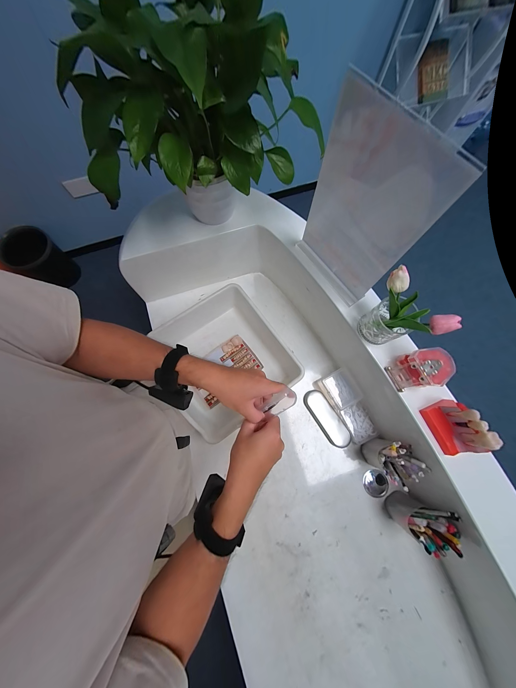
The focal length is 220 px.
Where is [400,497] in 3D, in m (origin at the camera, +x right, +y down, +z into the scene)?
(0.376, 0.405, 0.578)

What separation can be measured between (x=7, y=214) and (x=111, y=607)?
1923 mm

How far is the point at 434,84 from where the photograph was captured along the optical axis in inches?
45.93

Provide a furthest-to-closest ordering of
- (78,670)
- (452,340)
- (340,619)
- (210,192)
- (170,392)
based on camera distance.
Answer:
(452,340), (340,619), (210,192), (170,392), (78,670)

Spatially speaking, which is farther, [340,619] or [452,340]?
[452,340]

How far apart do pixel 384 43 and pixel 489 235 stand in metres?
1.381

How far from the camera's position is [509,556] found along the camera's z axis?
412 mm

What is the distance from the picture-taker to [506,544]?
0.421m

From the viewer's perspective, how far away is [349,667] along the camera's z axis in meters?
0.502

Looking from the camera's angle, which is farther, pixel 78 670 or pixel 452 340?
pixel 452 340

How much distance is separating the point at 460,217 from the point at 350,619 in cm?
249.0

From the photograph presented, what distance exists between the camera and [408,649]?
1.662ft

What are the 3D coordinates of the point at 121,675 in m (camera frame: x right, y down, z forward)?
(-0.131, 0.317, 0.209)

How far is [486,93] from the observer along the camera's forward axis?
131.6 centimetres

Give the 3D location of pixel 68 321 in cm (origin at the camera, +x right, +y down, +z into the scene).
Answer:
(-24.9, -3.0, 28.8)

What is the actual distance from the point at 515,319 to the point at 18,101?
326.6cm

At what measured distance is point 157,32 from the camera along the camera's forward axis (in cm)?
27.1

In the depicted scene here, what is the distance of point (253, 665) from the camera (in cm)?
49.9

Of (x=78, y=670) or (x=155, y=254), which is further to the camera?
(x=155, y=254)

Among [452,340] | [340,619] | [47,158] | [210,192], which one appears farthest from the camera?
[452,340]

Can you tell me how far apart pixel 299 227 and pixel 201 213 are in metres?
0.249

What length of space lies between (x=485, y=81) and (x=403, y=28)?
0.615m

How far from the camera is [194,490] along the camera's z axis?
1.726 feet
